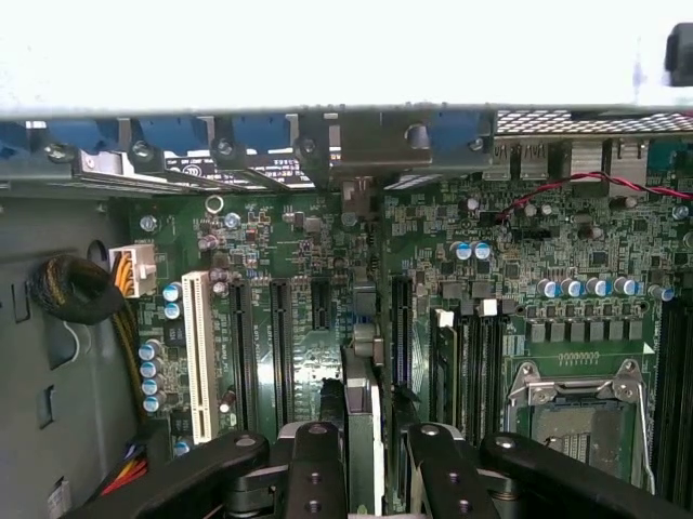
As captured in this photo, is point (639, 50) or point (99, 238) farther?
point (99, 238)

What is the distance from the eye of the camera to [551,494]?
0.281 ft

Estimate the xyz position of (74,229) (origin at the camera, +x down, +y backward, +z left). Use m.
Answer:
(-0.015, -0.179, 0.115)

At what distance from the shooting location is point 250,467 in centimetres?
9.3

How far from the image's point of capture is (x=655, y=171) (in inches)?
8.42

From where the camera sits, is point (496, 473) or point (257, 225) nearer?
point (496, 473)

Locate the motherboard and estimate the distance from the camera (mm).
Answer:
[326, 270], 217 mm

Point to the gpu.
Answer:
(364,399)

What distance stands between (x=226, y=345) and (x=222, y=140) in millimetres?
143

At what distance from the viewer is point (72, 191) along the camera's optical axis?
15.0 centimetres

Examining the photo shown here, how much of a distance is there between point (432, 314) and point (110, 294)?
0.148 m

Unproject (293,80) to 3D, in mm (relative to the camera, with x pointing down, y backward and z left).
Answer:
(-27, -62, 8)

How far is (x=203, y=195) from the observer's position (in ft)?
0.689

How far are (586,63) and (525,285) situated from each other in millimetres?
172

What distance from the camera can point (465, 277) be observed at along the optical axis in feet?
0.718

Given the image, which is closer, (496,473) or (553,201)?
(496,473)

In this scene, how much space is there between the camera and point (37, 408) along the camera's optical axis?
0.157 m

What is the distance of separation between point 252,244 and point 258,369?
0.213 ft

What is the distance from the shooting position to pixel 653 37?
0.207 feet
